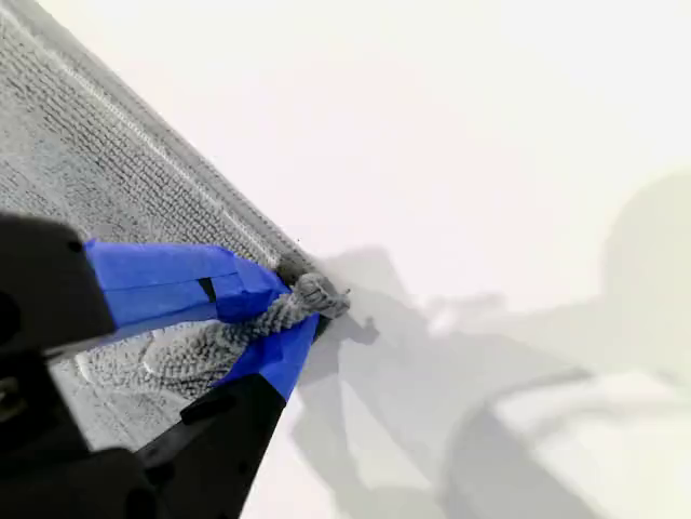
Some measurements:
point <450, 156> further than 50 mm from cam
Yes
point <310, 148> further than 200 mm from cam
No
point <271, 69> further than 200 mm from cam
No
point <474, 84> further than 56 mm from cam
Yes
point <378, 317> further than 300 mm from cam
No
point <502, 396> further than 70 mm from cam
Yes
